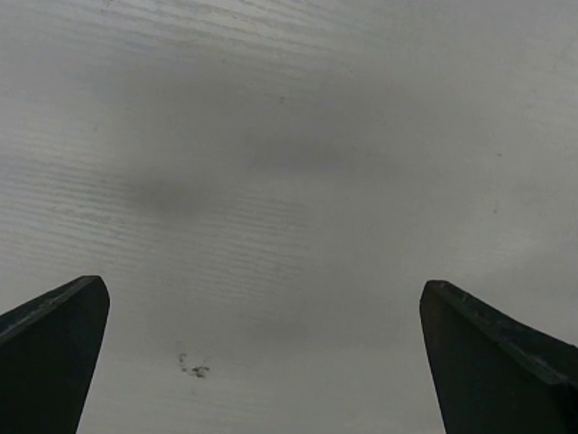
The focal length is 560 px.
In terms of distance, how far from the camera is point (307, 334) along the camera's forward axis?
0.26 metres

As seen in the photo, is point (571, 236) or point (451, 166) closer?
point (451, 166)

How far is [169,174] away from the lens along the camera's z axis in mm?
230

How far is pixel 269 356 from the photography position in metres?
0.26

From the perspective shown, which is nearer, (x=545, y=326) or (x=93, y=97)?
(x=93, y=97)

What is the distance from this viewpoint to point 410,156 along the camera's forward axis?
0.802 feet

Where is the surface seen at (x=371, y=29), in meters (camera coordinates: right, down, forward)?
(0.033, -0.076, 0.226)

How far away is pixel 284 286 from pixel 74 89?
12.0 centimetres

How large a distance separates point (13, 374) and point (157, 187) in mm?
138

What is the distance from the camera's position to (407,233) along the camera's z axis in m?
0.26

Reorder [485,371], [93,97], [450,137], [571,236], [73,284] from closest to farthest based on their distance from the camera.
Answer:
[485,371]
[73,284]
[93,97]
[450,137]
[571,236]

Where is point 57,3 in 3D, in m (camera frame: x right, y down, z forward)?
(-0.086, -0.079, 0.205)

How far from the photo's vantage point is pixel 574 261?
274 millimetres

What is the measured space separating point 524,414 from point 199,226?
171 mm

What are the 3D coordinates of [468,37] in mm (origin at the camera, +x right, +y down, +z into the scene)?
(75, -75, 233)

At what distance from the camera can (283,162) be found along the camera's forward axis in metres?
0.24

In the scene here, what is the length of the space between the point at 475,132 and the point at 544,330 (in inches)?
4.45

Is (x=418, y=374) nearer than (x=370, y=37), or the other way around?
(x=370, y=37)

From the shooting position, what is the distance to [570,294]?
0.915 feet

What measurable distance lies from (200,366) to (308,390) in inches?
2.16

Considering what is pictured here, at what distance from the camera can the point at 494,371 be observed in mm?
99

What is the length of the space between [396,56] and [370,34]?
0.01m

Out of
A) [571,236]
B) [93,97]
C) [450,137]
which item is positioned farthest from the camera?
[571,236]
